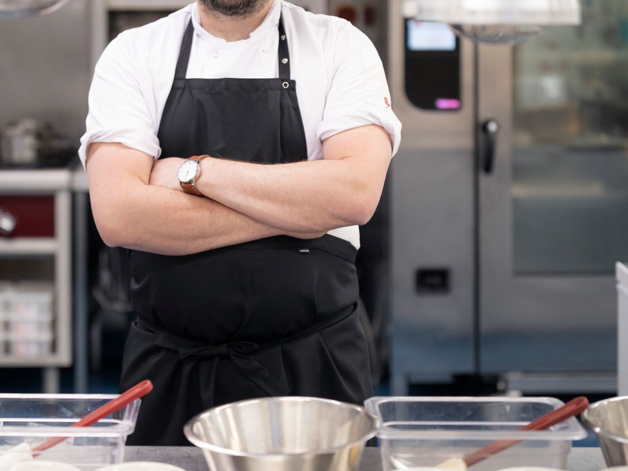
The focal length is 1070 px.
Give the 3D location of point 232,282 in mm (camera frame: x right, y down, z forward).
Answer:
(-155, 89, 2032)

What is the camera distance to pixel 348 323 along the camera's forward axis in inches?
84.9

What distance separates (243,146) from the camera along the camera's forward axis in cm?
210

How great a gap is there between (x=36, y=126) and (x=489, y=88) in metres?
1.99

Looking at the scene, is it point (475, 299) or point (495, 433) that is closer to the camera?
point (495, 433)

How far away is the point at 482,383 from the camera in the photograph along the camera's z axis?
453 cm

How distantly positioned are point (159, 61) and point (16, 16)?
2.99 ft

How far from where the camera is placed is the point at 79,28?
197 inches

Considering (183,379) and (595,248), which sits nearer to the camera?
(183,379)

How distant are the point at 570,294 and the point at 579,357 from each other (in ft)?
0.84

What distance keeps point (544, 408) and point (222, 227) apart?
26.7 inches

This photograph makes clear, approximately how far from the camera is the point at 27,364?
4.21 metres

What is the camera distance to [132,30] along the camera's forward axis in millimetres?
2157

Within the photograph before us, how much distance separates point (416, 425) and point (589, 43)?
3.20 meters

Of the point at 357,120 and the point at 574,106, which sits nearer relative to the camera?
the point at 357,120

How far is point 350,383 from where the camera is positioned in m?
2.15

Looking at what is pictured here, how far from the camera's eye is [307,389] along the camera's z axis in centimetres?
210

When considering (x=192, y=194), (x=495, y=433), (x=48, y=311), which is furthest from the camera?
(x=48, y=311)

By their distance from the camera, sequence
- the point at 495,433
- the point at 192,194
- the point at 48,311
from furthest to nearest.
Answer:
the point at 48,311 > the point at 192,194 > the point at 495,433

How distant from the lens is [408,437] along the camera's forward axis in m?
1.44

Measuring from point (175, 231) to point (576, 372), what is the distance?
2826mm

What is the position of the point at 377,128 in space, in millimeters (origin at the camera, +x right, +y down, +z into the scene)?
(119, -203, 2050)

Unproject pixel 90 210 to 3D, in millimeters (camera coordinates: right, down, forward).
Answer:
(-954, -107, 4525)
